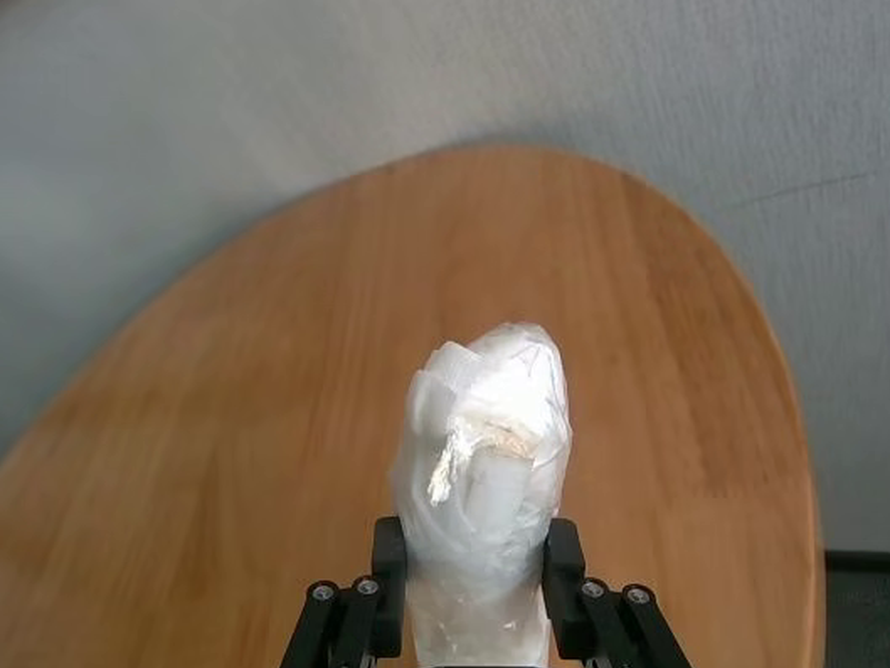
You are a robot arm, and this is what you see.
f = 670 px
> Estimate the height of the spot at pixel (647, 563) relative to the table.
0.000 meters
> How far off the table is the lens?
0.222 meters
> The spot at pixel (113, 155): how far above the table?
0.098 meters
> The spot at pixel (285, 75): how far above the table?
0.093 meters
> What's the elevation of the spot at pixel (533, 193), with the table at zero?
0.000 meters
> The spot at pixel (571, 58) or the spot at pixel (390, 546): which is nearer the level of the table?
the spot at pixel (571, 58)
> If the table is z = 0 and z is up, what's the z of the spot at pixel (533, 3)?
0.068 meters
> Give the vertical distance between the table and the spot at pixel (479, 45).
0.057 meters
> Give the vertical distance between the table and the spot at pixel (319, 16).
0.118 meters
